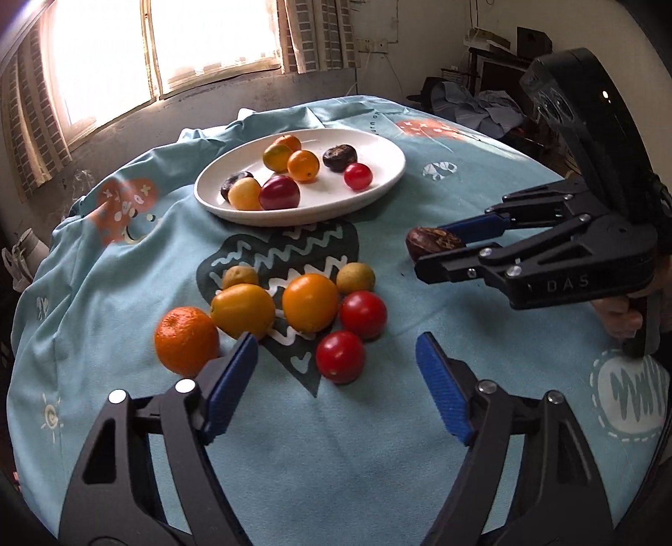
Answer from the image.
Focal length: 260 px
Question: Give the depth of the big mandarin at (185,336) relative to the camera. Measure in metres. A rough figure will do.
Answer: 0.13 m

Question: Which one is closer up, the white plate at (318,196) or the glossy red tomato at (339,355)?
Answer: the glossy red tomato

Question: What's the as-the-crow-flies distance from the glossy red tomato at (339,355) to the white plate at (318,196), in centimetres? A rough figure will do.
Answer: 19 cm

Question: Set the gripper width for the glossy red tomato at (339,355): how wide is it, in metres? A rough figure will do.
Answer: 0.03 m

